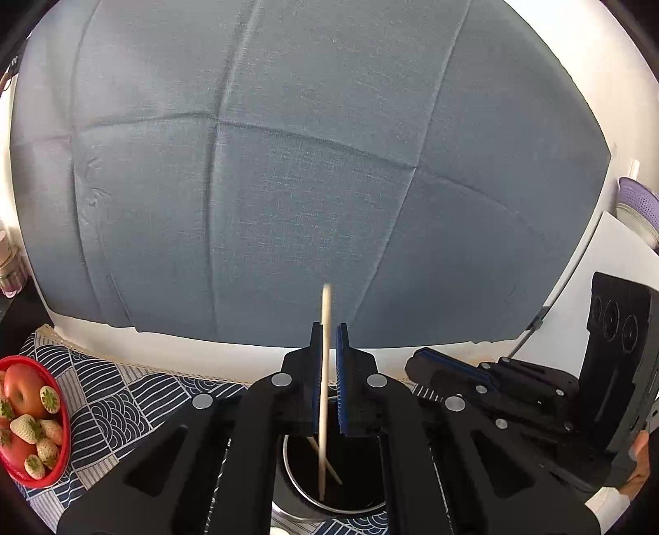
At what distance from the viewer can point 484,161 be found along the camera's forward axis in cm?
25.8

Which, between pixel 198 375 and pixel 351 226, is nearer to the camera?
pixel 351 226

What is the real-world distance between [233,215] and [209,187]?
0.04 m

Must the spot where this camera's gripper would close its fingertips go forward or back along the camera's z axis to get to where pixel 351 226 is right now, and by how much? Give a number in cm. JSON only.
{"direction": "forward", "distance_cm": 14.8}

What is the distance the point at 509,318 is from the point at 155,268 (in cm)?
71.3

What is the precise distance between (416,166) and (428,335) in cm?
32.5

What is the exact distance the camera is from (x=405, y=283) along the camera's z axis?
347 mm

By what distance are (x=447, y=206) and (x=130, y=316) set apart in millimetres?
476

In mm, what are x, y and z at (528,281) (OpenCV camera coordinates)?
(439, 31, 430)

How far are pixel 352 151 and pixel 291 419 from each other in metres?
0.23

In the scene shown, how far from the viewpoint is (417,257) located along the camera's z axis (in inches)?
12.70

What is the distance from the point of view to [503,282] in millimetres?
405

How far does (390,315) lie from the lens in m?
0.38

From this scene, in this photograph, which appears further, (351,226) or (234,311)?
(234,311)

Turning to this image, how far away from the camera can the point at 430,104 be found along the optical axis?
0.21m

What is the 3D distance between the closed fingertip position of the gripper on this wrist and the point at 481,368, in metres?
0.10

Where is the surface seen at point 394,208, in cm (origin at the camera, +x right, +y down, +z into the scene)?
(7.5, -6.7, 27.5)

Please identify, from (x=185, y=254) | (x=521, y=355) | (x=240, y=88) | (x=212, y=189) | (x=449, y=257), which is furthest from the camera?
(x=521, y=355)

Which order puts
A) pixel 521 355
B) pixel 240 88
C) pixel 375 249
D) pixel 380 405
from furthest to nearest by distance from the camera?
1. pixel 521 355
2. pixel 375 249
3. pixel 240 88
4. pixel 380 405

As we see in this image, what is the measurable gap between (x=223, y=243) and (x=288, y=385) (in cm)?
22.0

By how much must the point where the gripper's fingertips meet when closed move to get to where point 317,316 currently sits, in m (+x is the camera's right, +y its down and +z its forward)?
(-0.015, 0.034, 0.223)

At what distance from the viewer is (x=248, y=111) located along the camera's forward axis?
0.19 meters

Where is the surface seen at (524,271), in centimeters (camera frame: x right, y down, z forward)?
(40.0, 0.8, 40.5)

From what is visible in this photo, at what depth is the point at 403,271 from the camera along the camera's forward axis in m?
0.33

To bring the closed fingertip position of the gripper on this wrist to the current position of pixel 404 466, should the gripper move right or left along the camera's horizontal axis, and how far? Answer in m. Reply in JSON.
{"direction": "right", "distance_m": 0.018}

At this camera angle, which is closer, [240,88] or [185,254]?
[240,88]

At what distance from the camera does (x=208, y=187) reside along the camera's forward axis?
22.1 cm
